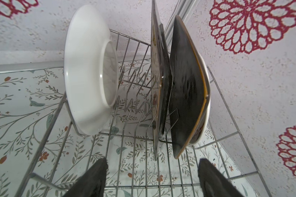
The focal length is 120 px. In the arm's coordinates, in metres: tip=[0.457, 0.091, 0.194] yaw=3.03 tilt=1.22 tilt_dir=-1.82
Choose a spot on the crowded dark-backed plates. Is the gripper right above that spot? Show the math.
Crowded dark-backed plates: pixel (187, 92)
Spot straight below the gripper: (117, 192)
Gap right in the image ≈ 0.054 m
Gap up in the image ≈ 0.093 m
Image right, in the arm's axes = (cos(yaw), sin(yaw)) = (cos(3.03), sin(3.03)) = (-0.994, 0.111)
Image up, in the arm's axes = (-sin(yaw), cos(yaw)) = (-0.111, -0.994)
Move = gap right * image right + gap up * image up = 0.054 * (-0.994, 0.111) + 0.093 * (-0.111, -0.994) = (-0.064, -0.086) m
Goal = tip + move = (0.457, 0.091) + (-0.064, -0.086) = (0.393, 0.005) m
Length of the move = sqrt((-0.064)^2 + (-0.086)^2) = 0.107 m
Lined up (within 0.02 m)? 0.107 >= 0.02, so no
